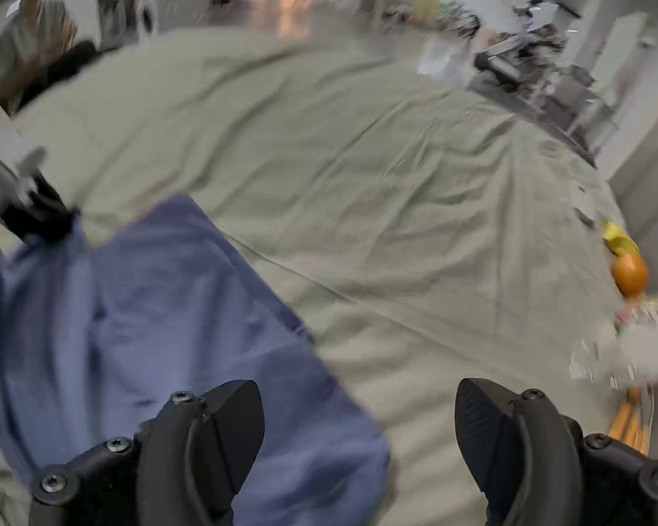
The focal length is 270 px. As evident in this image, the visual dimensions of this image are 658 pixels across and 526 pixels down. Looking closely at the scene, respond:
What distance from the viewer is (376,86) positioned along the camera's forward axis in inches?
19.15

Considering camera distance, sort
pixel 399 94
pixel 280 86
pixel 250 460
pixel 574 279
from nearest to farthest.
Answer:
pixel 250 460
pixel 574 279
pixel 280 86
pixel 399 94

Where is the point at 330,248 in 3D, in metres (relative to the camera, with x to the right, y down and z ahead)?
(0.001, -0.013, 0.251)

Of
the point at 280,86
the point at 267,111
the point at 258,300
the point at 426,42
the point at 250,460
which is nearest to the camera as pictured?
the point at 250,460

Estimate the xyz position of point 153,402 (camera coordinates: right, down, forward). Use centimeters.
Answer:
(-13.4, 10.1, 15.5)

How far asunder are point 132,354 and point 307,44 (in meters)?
0.894

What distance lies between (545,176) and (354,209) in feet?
1.434

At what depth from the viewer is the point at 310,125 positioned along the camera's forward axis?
14.29 inches

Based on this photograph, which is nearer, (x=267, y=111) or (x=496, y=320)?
(x=496, y=320)

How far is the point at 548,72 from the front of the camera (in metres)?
2.343

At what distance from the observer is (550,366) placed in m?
0.200

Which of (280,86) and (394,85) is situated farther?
(394,85)

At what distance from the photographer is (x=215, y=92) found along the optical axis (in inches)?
16.00

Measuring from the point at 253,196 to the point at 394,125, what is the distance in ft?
0.882

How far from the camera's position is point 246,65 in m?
0.494

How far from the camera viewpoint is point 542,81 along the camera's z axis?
247.0 centimetres

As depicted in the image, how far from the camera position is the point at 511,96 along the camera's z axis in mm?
2400

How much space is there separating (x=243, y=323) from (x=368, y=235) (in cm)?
14.4

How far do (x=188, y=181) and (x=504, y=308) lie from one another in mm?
377

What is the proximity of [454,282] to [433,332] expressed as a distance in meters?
0.060

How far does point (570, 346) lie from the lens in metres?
0.212

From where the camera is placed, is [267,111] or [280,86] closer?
[267,111]

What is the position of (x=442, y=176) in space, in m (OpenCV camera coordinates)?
(0.154, -0.121, 0.335)
